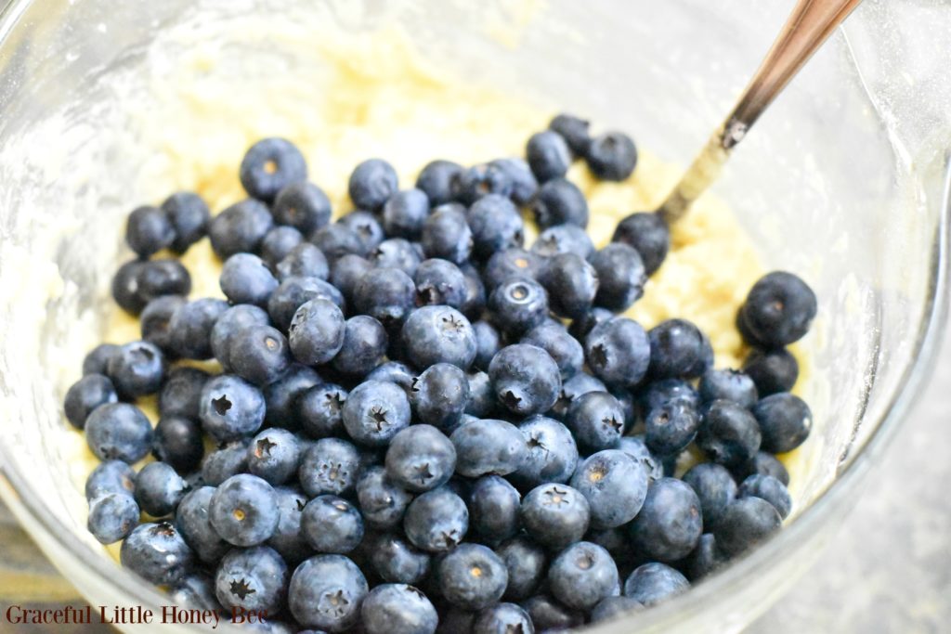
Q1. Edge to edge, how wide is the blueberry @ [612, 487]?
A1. 0.015 m.

